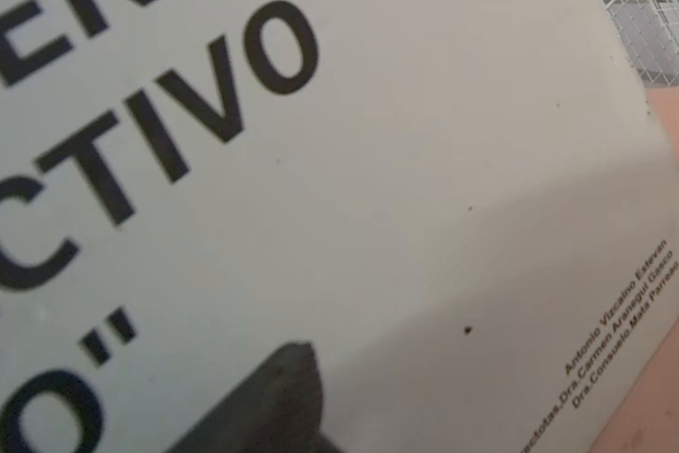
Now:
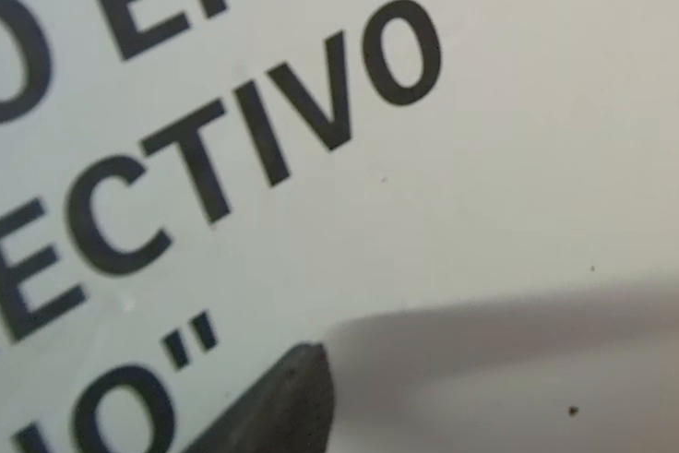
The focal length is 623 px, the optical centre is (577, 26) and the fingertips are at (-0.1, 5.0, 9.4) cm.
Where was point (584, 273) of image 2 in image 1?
[462, 213]
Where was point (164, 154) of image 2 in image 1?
[61, 169]
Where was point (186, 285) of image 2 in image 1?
[99, 286]
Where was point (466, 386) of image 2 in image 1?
[373, 325]
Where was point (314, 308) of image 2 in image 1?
[229, 283]
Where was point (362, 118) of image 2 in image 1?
[251, 110]
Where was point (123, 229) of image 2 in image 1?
[26, 245]
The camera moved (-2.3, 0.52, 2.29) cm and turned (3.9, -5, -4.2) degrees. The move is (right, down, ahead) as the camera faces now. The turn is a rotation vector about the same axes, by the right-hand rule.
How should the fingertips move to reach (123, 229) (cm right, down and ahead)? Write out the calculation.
In image 1: (26, 245)
Lens distortion: small
Corrected for the turn = (26, 245) rotated by (-3.9, 5, 4.2) degrees = (90, 239)
Parallax in x = 90 − 123 = -33 px
Pixels from centre = 90 − 577 = -487 px
Depth = (focal length × move right − pixels from centre × move ahead) / parallax = (623 × (-2.3) − (-487) × 2.29) / (-33) = (-1432.9 − (-1115.23)) / (-33) = -317.67 / (-33) = 9.6 cm
Right of the camera ≈ -7.1 cm
Down from the camera ≈ 3.0 cm
Offset = (right, down, depth) − fingertips = (-7.1, 3.0, 9.6) − (-0.1, 5.0, 9.4) = (-7.0, -2.0, 0.2) cm
Between the fingers? no
